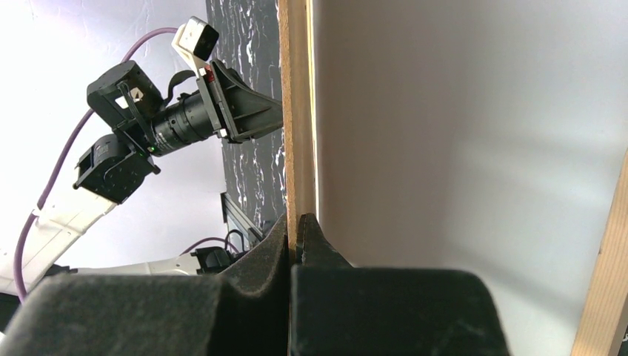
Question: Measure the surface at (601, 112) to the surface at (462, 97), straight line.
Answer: 3.2 inches

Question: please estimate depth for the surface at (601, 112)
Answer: 6.4 inches

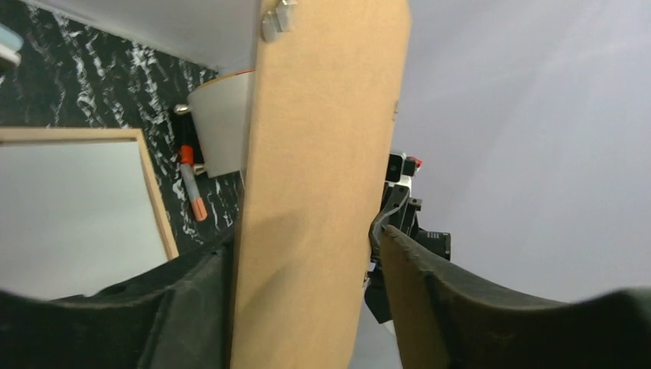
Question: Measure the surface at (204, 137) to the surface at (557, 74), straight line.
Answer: 28.0 inches

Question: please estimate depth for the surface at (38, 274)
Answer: 15.5 inches

